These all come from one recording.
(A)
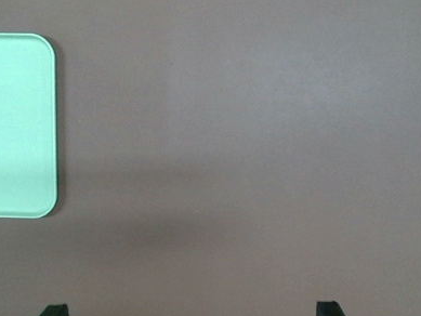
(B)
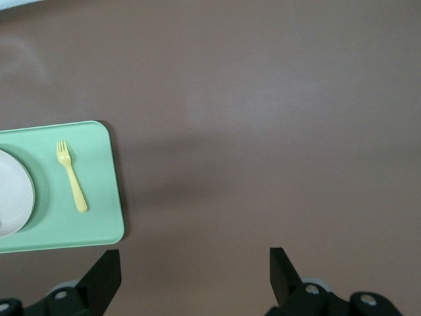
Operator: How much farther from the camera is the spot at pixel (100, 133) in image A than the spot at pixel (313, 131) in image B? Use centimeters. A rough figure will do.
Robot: 11cm
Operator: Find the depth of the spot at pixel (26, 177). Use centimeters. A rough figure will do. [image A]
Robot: 62cm
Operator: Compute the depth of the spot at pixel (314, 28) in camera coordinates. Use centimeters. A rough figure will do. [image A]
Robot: 58cm
